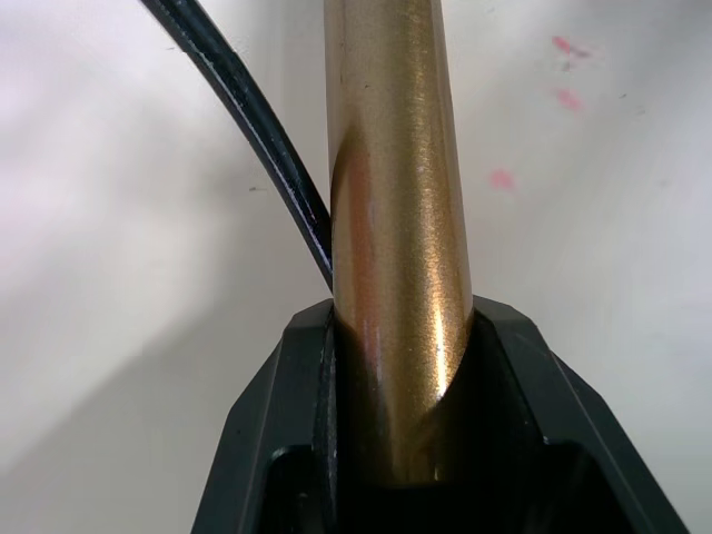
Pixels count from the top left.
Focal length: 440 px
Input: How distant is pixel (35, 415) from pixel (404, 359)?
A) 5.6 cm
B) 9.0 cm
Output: B) 9.0 cm
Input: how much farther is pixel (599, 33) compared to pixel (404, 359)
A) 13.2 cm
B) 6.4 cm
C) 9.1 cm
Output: B) 6.4 cm
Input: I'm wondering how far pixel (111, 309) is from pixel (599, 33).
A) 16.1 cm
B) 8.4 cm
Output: A) 16.1 cm
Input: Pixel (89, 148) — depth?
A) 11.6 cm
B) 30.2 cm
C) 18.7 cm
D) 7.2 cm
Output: A) 11.6 cm
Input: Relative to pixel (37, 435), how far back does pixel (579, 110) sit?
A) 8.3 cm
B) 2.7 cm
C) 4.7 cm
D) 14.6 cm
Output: B) 2.7 cm
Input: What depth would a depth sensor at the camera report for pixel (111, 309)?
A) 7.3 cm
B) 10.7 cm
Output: B) 10.7 cm
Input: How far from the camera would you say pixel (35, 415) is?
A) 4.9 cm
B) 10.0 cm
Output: B) 10.0 cm
